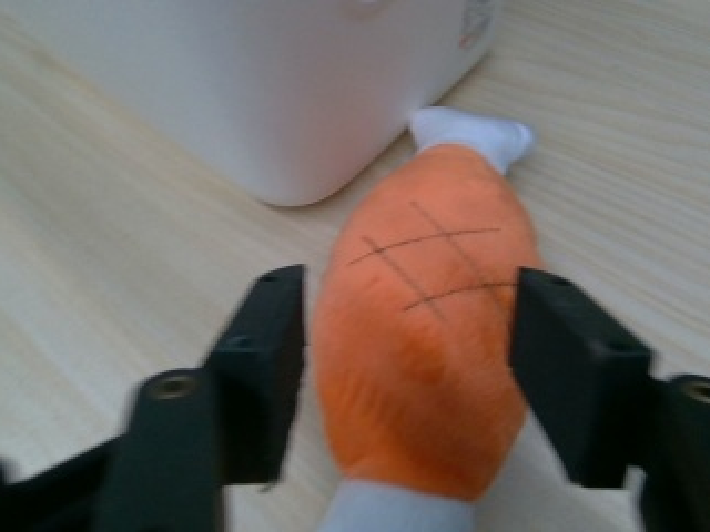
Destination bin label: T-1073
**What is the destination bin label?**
The destination bin label is T-1073.

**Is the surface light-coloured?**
Yes, it is.

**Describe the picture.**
A soft orange toy with white ends lies between two black gripper fingers on a pale wood-look surface, beside a white container.

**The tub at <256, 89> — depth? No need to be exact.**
Measured from the camera, the tub at <256, 89> is 16 cm away.

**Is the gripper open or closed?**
The gripper is open.

